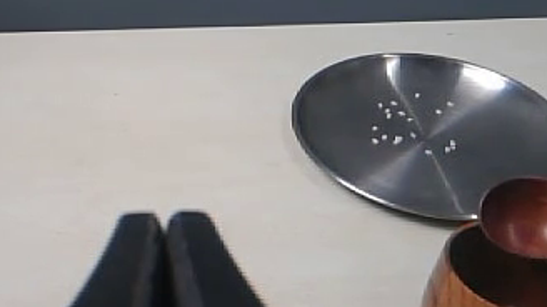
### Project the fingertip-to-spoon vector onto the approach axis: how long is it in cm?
It's 26.6 cm.

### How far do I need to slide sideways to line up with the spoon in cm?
Maybe 19.6 cm to the right.

